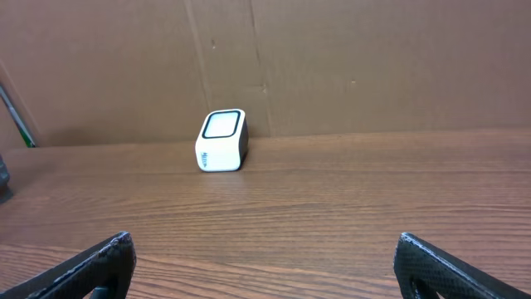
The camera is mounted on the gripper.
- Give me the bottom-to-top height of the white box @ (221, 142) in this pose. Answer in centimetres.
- I'd say 8.7 cm.
